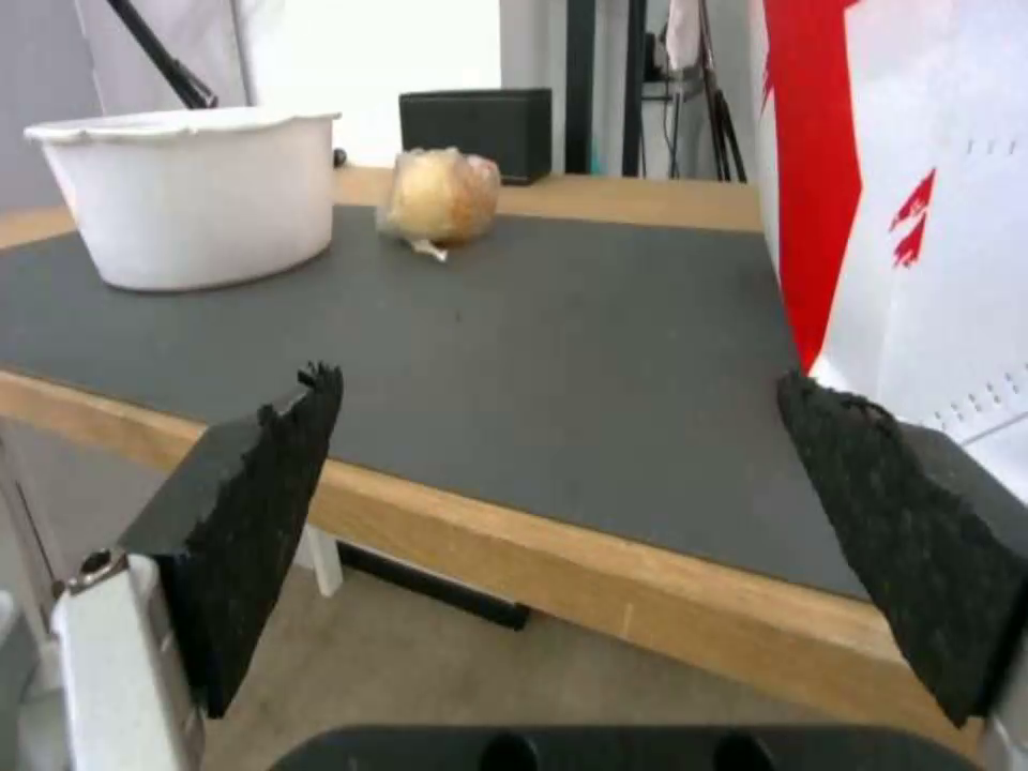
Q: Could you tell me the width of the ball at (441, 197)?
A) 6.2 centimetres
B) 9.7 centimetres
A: B)
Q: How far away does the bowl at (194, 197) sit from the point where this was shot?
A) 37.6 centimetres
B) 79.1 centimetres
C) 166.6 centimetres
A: A)
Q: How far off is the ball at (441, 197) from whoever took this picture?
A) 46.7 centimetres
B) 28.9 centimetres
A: A)
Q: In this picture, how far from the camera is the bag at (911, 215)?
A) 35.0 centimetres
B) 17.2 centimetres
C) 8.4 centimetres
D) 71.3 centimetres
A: B)
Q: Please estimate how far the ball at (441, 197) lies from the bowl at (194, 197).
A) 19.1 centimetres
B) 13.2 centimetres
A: A)
